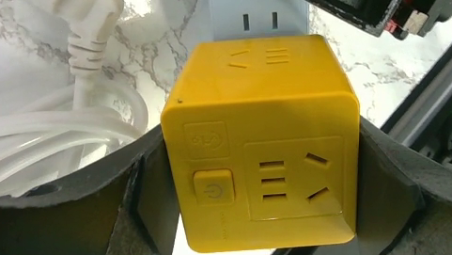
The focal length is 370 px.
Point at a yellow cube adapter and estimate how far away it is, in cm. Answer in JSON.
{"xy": [259, 119], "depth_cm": 10.5}
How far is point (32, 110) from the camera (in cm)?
16.2
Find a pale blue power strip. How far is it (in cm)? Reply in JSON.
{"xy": [249, 7], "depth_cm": 16.2}
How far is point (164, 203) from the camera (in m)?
0.11
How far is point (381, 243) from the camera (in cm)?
10.1
